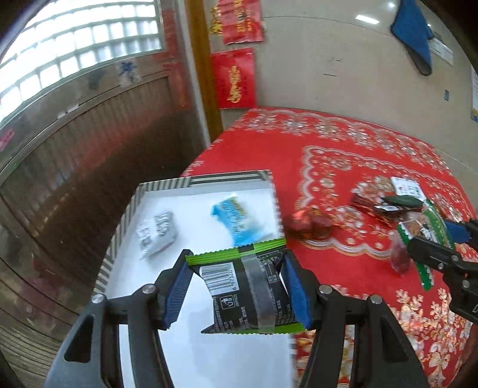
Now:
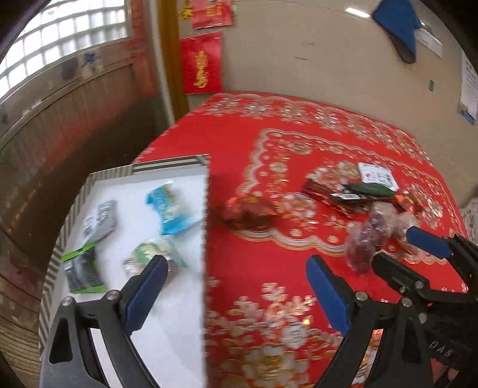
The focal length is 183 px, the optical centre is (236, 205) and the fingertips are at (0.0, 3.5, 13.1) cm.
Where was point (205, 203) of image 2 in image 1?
[279, 215]
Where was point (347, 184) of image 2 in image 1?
[385, 197]
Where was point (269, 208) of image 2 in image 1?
[331, 220]
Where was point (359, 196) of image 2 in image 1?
[397, 208]
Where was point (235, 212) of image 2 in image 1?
[304, 223]
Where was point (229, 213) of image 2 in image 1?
[299, 225]
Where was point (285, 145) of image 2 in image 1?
[328, 162]
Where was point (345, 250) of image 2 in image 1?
[389, 254]
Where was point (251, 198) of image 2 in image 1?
[315, 211]
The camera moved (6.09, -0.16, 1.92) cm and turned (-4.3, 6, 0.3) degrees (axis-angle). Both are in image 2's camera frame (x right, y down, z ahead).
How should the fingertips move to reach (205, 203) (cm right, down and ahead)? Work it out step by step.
Match in image 1: (279, 215)
Lens distortion: small
Without the rotation = (279, 215) rotated by (4.3, -6, -0.3) degrees = (259, 201)
Parallax in x = 259 - 205 = 54 px
Pixels from centre = 259 - 236 = 23 px
Depth = (focal length × move right - pixels from centre × move ahead) / parallax = (183 × 6.09 - 23 × 1.92) / 54 = (1114.47 - 44.16) / 54 = 1070.31 / 54 = 19.8 cm
Right of the camera = (x - centre x) × depth / focal length = (205 - 236) × 19.8 / 183 = -3.4 cm
Down from the camera = (y - centre y) × depth / focal length = (203 - 205) × 19.8 / 183 = -0.2 cm
Offset = (right, down, depth) - fingertips = (-3.4, -0.2, 19.8) - (0.0, 3.5, 13.1) = (-3.4, -3.7, 6.7) cm
Between the fingers? no
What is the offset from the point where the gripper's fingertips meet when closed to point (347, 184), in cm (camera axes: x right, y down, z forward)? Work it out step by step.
Match in image 1: (385, 197)
Lens distortion: too large to triangulate
Estimated depth ≈ 25.0 cm
Right of the camera ≈ 17.6 cm
Down from the camera ≈ -3.3 cm
Offset = (right, down, depth) - fingertips = (17.6, -3.3, 25.0) - (0.0, 3.5, 13.1) = (17.6, -6.8, 11.9) cm
Between the fingers? no
